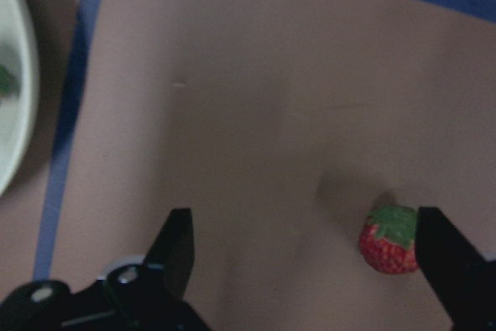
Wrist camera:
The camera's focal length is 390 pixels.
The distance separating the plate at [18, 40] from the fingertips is 14.6 cm.
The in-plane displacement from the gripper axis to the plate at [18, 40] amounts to 12.4 cm to the left and 7.3 cm up.
